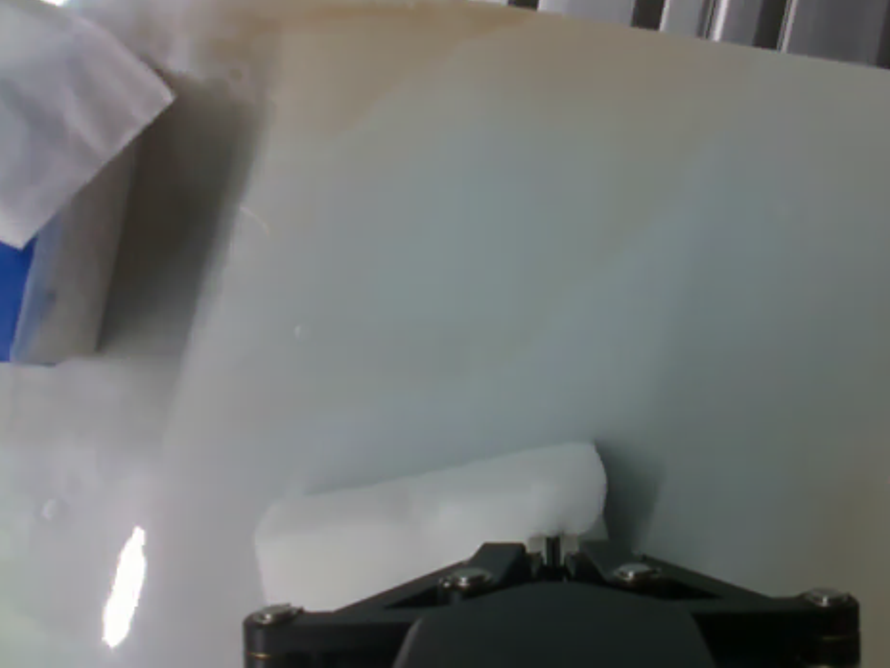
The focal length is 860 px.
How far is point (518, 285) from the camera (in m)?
0.278
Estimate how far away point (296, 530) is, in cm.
27.0
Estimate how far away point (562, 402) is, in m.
0.280
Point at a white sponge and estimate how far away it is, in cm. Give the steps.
Location: (351, 542)
Endpoints: (259, 565), (604, 495)
Size in pixels = √((604 - 259)² + (565 - 495)²) = 352 px
Physical size ≈ 11.1 cm
Depth = focal length · physical size / size in pixels = 860 · 11.1 / 352 = 27.1 cm
